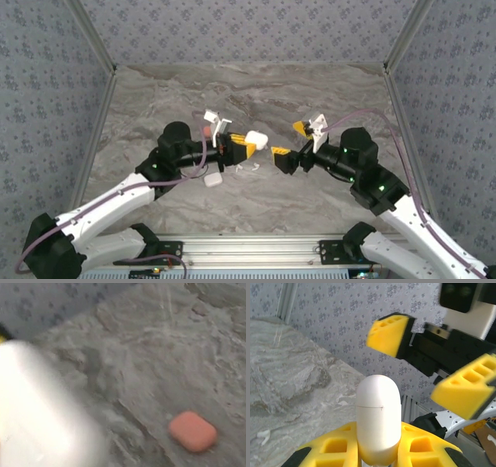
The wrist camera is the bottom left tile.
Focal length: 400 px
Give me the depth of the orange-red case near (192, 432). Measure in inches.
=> 19.5 inches
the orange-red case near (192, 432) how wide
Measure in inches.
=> 2.5 inches
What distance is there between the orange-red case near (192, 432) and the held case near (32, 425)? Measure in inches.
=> 15.2 inches
